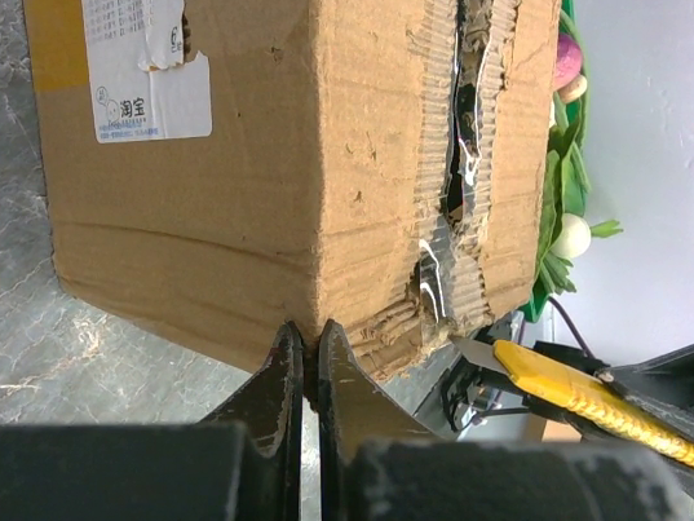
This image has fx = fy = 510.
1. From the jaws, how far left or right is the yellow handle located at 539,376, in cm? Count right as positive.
+8.2
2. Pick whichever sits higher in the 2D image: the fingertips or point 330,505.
the fingertips
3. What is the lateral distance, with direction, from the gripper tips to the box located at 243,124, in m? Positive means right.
-0.018
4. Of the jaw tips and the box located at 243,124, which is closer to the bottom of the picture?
the jaw tips
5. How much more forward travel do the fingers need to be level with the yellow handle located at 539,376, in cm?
0.6
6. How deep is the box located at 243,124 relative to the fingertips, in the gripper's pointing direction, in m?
0.035
